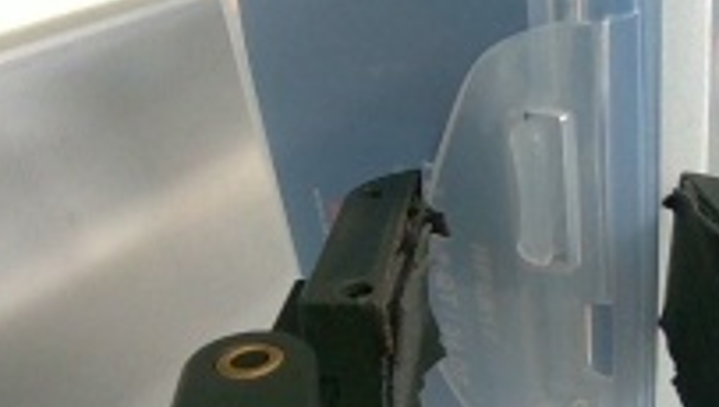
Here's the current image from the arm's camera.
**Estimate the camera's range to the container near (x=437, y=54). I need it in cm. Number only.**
10.5

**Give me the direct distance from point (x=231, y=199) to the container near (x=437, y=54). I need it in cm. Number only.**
12.4

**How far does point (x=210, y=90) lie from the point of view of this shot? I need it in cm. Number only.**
23.6

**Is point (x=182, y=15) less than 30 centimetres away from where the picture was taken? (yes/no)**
Yes

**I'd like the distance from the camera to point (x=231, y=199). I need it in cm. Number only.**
21.9

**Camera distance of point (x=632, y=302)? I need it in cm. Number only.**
9.8

